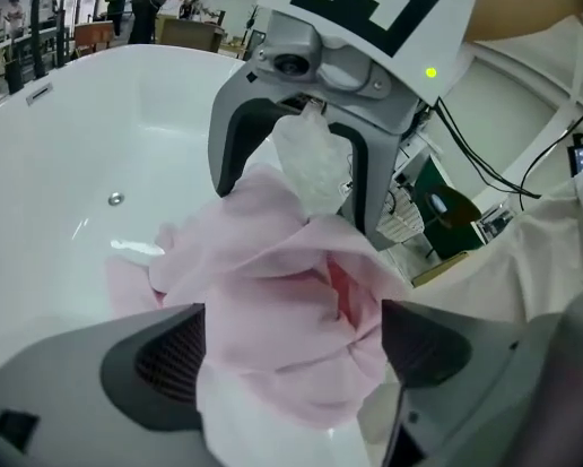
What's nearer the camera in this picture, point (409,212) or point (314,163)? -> point (409,212)
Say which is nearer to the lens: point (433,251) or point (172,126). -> point (172,126)
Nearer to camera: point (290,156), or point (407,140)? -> point (290,156)
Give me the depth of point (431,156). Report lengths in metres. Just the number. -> 1.50
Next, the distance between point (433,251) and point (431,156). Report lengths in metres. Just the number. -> 1.10
